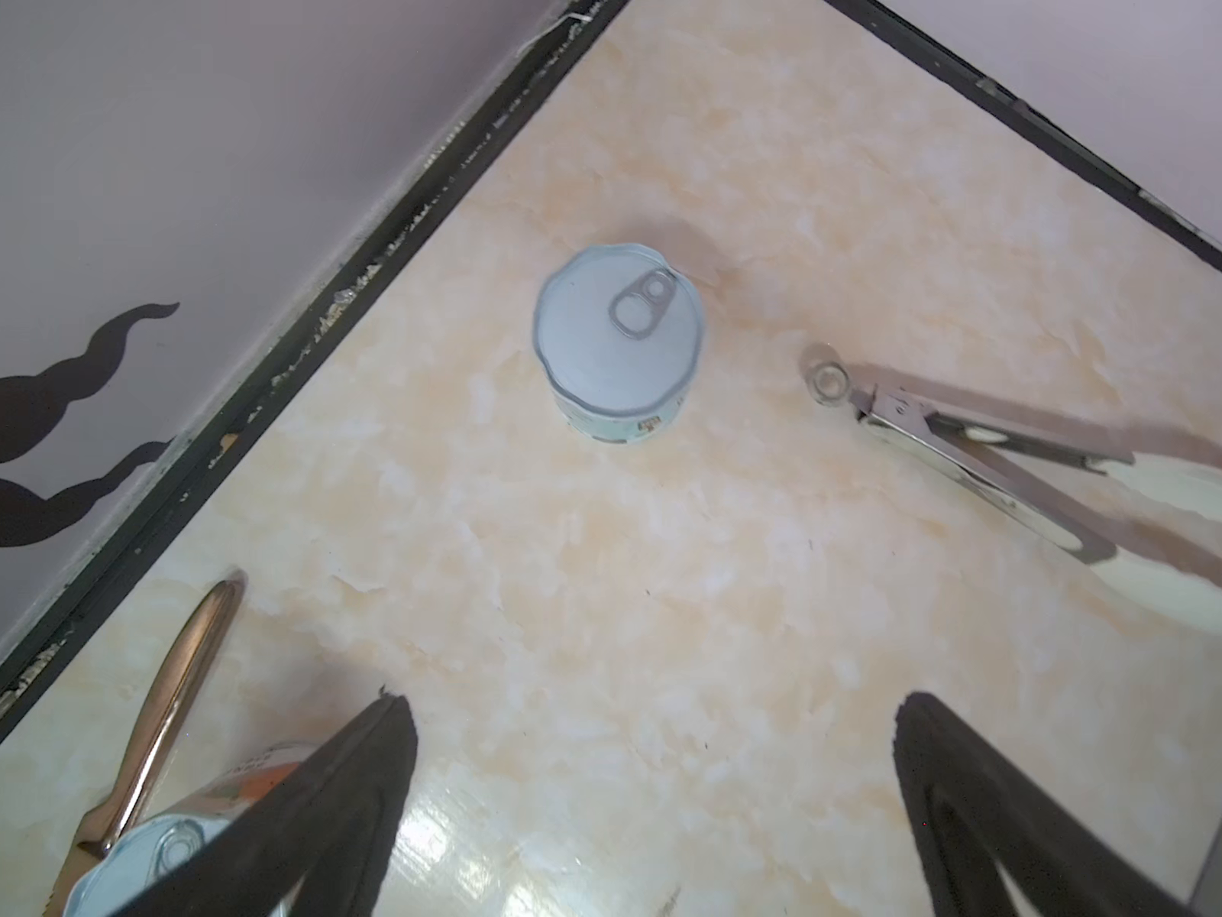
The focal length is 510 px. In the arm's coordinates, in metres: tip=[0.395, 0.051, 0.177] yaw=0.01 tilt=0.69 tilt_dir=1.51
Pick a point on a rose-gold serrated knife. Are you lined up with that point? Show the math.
Rose-gold serrated knife: pixel (108, 819)
Where the gripper would land, going straight down: (625, 624)
Error right in the image ~ -0.224 m
Error up in the image ~ -0.071 m
Image right, in the arm's axes = (cos(yaw), sin(yaw)) = (cos(0.01), sin(0.01)) = (1.000, 0.010)
Image up, in the arm's axes = (-sin(yaw), cos(yaw)) = (-0.010, 1.000)
Move = error right * image right + error up * image up = -0.224 * (1.000, 0.010) + (-0.071) * (-0.010, 1.000) = (-0.223, -0.073) m
Target = tip + move = (0.395, 0.051) + (-0.223, -0.073) = (0.172, -0.022) m
Distance to move = sqrt((-0.223)**2 + (-0.073)**2) = 0.235 m
Lined up (within 0.02 m)? 0.235 >= 0.02, so no
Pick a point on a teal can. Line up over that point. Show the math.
Teal can: pixel (618, 313)
Where the gripper would land, going straight down: (625, 624)
Error right in the image ~ -0.004 m
Error up in the image ~ 0.126 m
Image right, in the arm's axes = (cos(yaw), sin(yaw)) = (cos(0.01), sin(0.01)) = (1.000, 0.010)
Image up, in the arm's axes = (-sin(yaw), cos(yaw)) = (-0.010, 1.000)
Move = error right * image right + error up * image up = -0.004 * (1.000, 0.010) + 0.126 * (-0.010, 1.000) = (-0.005, 0.126) m
Target = tip + move = (0.395, 0.051) + (-0.005, 0.126) = (0.390, 0.177) m
Distance to move = sqrt((-0.005)**2 + 0.126**2) = 0.126 m
Lined up to begin with (within 0.02 m)? 0.126 >= 0.02, so no
